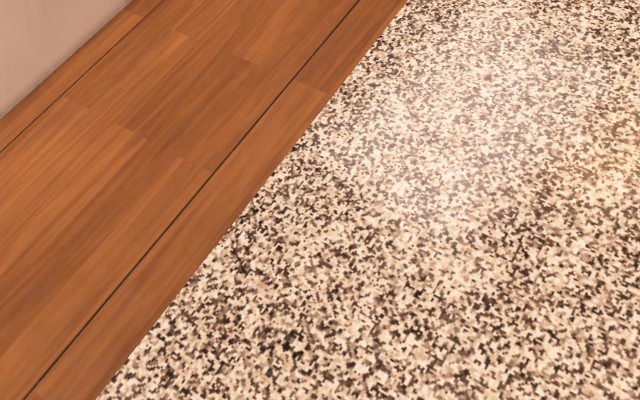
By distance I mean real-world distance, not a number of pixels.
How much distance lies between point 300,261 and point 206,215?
1.176 meters

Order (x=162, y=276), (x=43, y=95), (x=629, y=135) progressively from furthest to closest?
(x=43, y=95), (x=162, y=276), (x=629, y=135)

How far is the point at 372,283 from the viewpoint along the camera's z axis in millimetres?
441

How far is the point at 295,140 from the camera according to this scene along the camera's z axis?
1.699 metres

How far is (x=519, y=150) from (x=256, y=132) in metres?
1.310

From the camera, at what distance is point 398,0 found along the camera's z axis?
198.6cm

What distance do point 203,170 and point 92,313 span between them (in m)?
0.522

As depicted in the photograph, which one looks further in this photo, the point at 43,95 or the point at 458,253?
the point at 43,95

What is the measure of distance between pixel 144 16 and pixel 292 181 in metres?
1.852

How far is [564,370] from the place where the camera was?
0.392 m

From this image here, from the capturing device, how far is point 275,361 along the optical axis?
41.6cm

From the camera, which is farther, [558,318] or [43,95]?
[43,95]

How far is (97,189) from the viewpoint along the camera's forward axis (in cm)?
167.9

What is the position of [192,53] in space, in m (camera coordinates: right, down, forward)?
(-0.464, -0.534, 1.952)

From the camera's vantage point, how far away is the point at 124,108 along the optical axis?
1.846 m

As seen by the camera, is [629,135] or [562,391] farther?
[629,135]

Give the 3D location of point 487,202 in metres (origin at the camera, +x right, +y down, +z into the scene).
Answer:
(0.147, 0.002, 0.469)

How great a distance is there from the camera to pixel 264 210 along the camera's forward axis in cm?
48.8

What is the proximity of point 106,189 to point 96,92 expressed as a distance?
432mm

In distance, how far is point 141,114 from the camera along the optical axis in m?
1.823

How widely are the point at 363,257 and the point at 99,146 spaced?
5.047 ft

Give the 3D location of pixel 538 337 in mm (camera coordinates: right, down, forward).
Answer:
(165, 104, 405)

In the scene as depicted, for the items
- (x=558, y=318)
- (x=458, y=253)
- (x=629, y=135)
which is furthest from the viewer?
(x=629, y=135)
